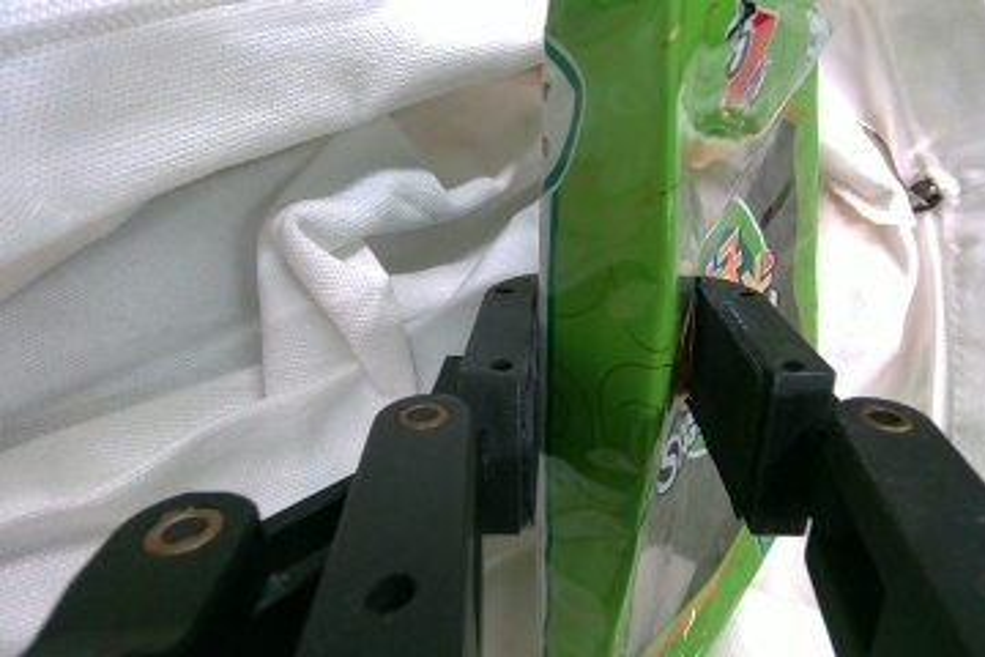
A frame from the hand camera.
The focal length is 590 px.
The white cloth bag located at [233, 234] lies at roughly 120 mm from the camera.
